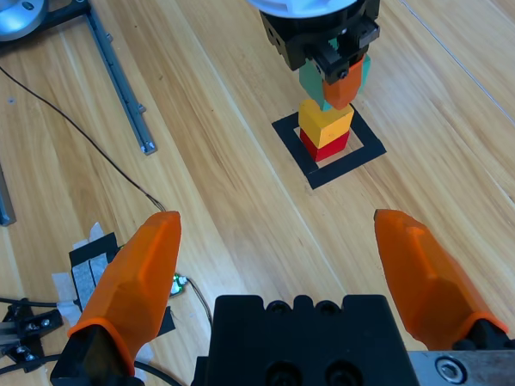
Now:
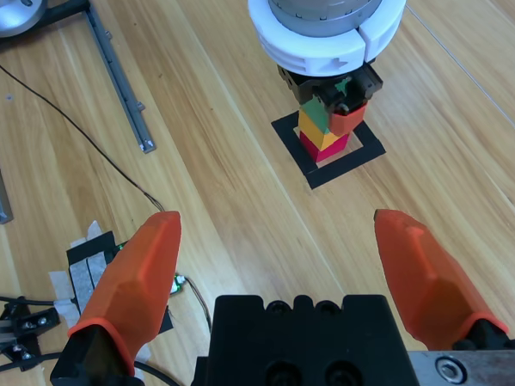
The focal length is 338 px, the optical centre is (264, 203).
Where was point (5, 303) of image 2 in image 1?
[8, 305]
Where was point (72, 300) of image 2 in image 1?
[75, 301]
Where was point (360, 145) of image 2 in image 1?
[361, 145]
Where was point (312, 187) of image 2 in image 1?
[313, 188]
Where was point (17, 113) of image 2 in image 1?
[19, 115]
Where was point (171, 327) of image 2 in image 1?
[173, 327]
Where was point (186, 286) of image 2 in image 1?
[188, 287]
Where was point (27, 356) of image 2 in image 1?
[31, 357]
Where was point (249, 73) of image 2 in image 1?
[249, 74]
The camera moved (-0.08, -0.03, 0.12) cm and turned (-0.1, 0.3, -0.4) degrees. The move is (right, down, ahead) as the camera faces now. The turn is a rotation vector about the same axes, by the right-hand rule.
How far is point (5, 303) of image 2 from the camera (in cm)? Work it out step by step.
Same point in image 1: (8, 305)
Lens distortion: small
With the camera's turn undone = (8, 305) rotated by (0.1, -0.3, 0.4) degrees = (5, 303)
Parallax in x = 5 − 5 = 0 px, too small to triangulate
Depth by eye ≈ 36.5 cm
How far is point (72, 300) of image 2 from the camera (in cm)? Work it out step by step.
Same point in image 1: (75, 301)
Lens distortion: small
With the camera's turn undone = (75, 301) rotated by (0.1, -0.3, 0.4) degrees = (72, 299)
Parallax in y = 299 − 300 = -1 px, too small to triangulate
Depth by eye ≈ 36.2 cm
